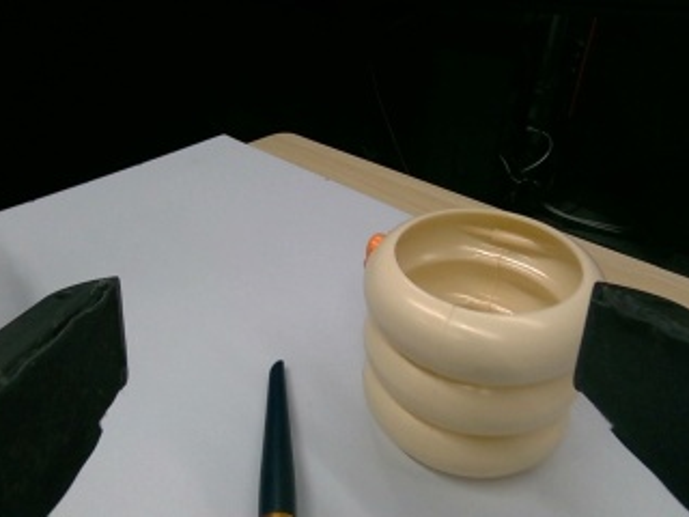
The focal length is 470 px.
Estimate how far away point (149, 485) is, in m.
0.229
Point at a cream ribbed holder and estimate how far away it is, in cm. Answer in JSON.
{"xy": [479, 278], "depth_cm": 25.4}
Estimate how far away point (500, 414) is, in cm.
18.6
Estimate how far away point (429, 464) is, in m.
0.218
